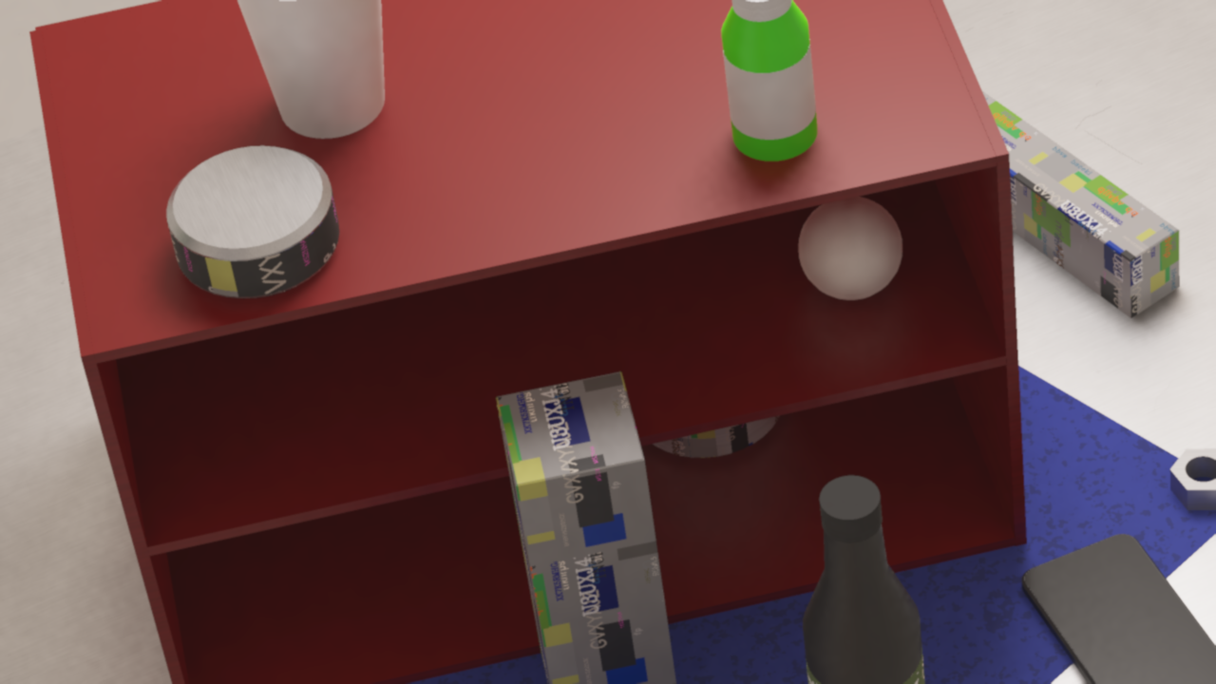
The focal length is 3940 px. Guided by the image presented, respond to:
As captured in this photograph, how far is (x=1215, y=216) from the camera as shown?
239.8 cm

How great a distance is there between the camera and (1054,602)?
2.178m

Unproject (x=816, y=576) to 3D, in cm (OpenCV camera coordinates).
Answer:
(11.7, 13.2, 221.2)

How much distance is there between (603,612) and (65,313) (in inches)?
20.33

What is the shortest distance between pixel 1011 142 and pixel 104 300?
64.0cm

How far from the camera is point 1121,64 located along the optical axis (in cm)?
250.7

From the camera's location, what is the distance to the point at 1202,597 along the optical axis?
2.181m

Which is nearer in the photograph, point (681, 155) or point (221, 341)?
point (681, 155)

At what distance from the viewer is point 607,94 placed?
2.083 meters

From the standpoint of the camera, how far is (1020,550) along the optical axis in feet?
7.281

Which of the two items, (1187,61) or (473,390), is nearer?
(473,390)

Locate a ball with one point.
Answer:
(850, 248)

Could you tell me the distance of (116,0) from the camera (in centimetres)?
401.8

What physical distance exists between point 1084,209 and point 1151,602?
28.3 cm

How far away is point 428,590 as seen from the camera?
2.236m

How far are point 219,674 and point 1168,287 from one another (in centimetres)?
61.0

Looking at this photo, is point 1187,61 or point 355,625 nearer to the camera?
point 355,625

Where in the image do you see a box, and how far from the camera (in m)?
[587, 533], 2.042 m

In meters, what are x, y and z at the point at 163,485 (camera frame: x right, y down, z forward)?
(-0.239, 0.077, 2.114)
